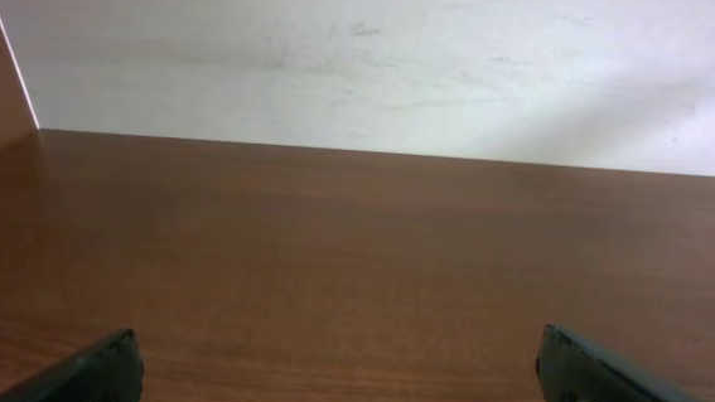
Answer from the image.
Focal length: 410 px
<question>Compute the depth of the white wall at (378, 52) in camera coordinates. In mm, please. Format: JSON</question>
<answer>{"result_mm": 570}</answer>
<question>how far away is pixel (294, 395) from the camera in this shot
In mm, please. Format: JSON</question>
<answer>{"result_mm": 276}</answer>
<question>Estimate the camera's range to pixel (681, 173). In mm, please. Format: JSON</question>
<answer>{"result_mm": 622}</answer>
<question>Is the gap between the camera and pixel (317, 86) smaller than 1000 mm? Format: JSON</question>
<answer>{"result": true}</answer>
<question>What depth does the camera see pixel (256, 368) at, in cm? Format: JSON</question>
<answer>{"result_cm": 29.2}</answer>
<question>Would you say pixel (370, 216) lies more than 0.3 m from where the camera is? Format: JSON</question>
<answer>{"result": true}</answer>
